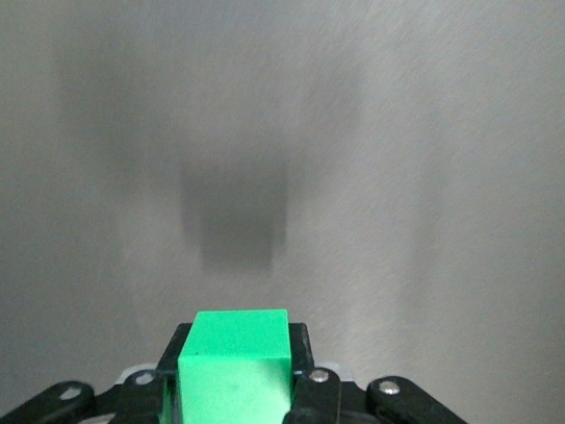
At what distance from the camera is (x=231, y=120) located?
0.190 m

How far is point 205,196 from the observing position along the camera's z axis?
0.653 ft

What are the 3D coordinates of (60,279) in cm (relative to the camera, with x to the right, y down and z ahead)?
(-11.9, 3.6, 21.1)

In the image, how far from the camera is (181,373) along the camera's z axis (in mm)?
120

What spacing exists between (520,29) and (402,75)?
5.3 centimetres

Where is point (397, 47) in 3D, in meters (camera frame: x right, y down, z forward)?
(0.052, -0.074, 0.181)

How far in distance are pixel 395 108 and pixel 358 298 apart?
0.095m

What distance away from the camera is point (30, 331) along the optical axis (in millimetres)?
219

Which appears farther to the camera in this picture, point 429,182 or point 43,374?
point 43,374

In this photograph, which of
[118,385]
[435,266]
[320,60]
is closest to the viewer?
[118,385]

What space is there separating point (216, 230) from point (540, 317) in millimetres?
170

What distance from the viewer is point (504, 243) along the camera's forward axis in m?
0.200

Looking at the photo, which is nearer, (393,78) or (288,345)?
(288,345)

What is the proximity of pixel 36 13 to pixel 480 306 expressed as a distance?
0.258 meters

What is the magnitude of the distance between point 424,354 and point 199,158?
6.09 inches

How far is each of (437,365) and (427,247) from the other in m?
0.066

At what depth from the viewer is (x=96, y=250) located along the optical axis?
8.16 inches

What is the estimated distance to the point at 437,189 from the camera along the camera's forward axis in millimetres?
195

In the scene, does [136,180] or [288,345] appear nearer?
[288,345]

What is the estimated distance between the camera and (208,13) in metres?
0.180

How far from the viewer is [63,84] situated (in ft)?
0.619

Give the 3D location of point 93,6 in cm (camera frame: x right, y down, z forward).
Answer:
(-8.7, -9.4, 18.1)

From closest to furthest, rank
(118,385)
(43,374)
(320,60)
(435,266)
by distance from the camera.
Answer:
1. (118,385)
2. (320,60)
3. (435,266)
4. (43,374)
